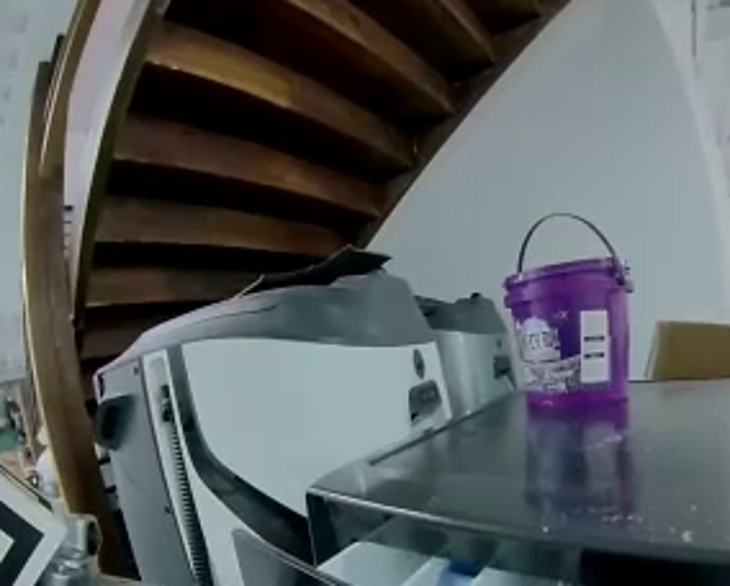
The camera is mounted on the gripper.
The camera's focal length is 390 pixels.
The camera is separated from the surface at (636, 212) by 1.31 metres.
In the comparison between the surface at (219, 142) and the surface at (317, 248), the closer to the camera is the surface at (219, 142).
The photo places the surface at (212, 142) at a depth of 1.30 metres.
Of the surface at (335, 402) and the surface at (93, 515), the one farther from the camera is the surface at (93, 515).
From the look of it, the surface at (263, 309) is 0.57 metres from the camera.
